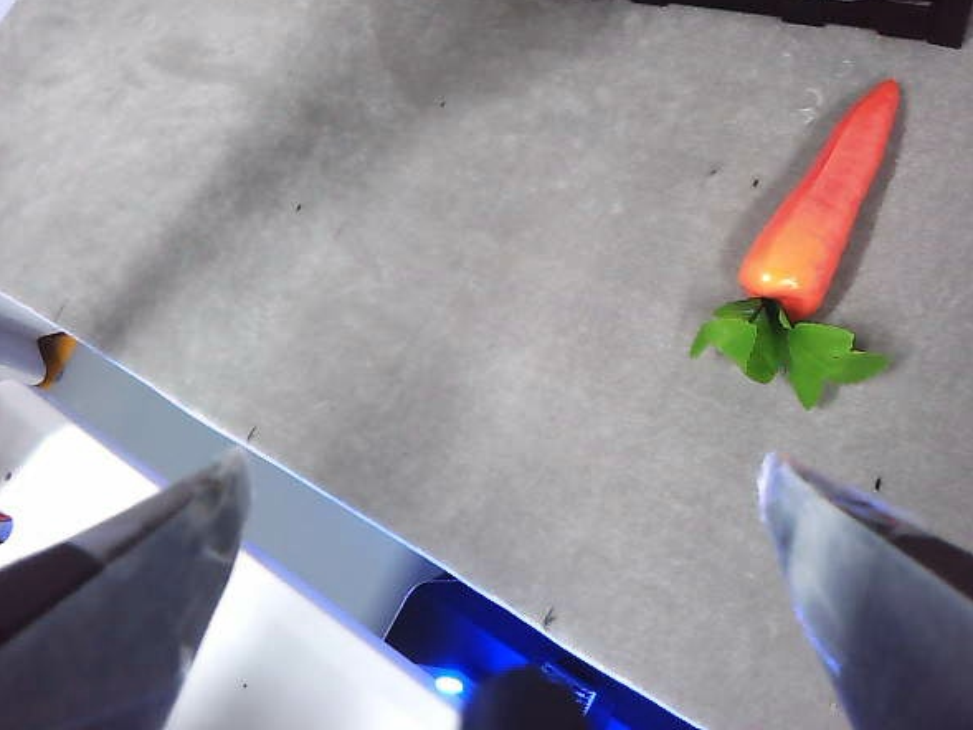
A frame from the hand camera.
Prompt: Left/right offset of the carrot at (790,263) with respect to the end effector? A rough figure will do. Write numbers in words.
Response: right thirteen centimetres

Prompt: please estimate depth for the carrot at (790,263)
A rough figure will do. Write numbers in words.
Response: thirty-four centimetres

